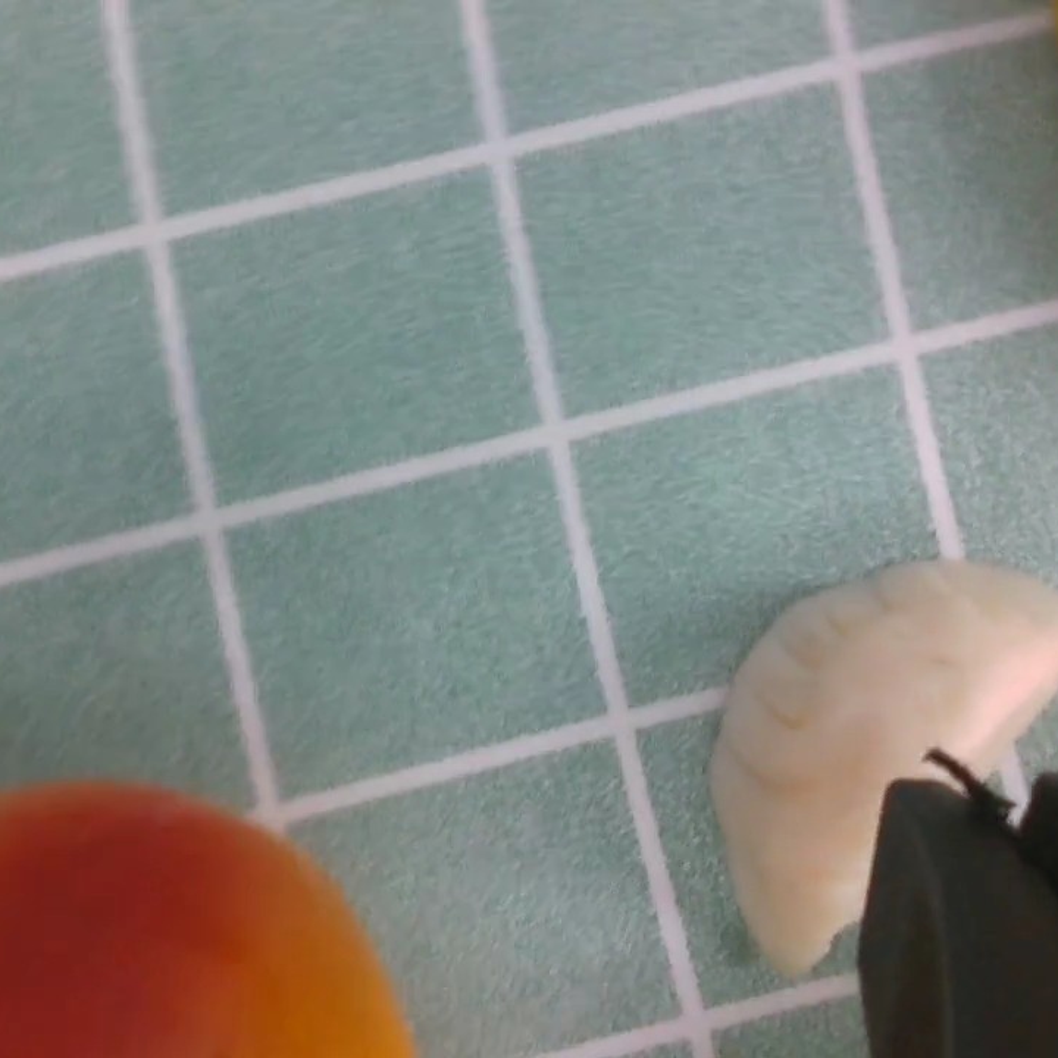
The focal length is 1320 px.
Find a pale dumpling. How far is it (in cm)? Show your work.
Pixel: (914, 663)
Edges: (729, 867), (999, 568)
Size in the image = √((999 − 729)² + (867 − 568)²) = 403 px
Actual size ≈ 5.3 cm
Depth = focal length × actual size ÷ size in the image = 1320 × 5.3 ÷ 403 = 17.4 cm
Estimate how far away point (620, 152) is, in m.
0.184
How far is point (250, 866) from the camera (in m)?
0.136
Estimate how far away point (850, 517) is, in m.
0.178
